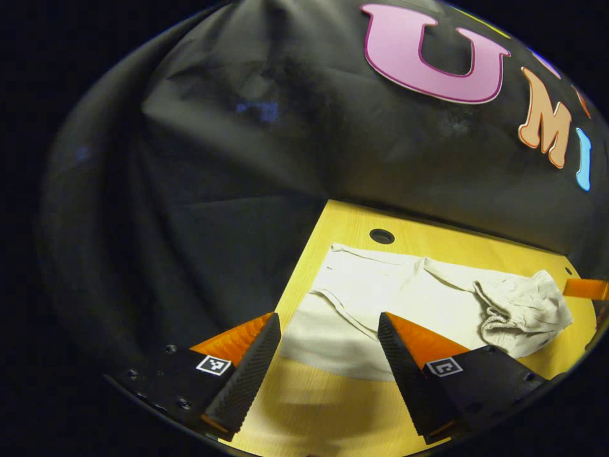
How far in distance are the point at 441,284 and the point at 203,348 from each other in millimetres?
308

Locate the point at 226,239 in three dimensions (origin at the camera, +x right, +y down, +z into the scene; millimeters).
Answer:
(-184, 28, 449)

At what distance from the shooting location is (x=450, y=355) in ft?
0.21

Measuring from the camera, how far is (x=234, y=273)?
488 millimetres

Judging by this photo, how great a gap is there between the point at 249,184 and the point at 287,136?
5.55 inches

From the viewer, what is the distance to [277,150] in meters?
0.40

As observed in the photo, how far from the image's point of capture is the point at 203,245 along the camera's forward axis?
17.04 inches

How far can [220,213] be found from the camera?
42.2 centimetres

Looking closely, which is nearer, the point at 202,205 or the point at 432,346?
the point at 432,346

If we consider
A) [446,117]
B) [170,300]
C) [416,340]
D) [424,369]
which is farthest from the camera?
[170,300]

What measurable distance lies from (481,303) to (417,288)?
0.11 meters

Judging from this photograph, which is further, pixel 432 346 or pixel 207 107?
pixel 207 107

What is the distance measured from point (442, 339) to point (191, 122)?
1.666ft

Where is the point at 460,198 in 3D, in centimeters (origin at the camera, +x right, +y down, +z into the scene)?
(36.2, -8.5, 37.0)

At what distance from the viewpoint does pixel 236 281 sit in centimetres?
49.6

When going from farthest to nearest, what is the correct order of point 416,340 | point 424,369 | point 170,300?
1. point 170,300
2. point 416,340
3. point 424,369

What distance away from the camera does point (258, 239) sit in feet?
1.57

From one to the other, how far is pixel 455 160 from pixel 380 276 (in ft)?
1.07

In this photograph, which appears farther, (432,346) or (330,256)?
(330,256)

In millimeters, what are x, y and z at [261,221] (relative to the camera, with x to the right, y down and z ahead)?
(-100, -19, 466)

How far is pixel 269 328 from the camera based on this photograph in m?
0.12

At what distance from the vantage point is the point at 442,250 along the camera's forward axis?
0.33 meters

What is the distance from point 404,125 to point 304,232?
1.196 ft
